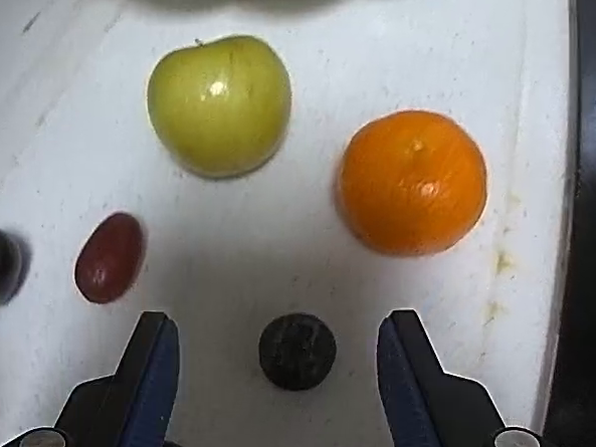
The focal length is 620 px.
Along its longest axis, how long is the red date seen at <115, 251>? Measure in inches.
1.2 inches

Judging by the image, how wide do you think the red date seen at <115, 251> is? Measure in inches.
0.8 inches

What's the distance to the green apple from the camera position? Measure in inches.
7.5 inches

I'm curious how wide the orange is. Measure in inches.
1.7 inches

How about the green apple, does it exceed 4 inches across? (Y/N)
N

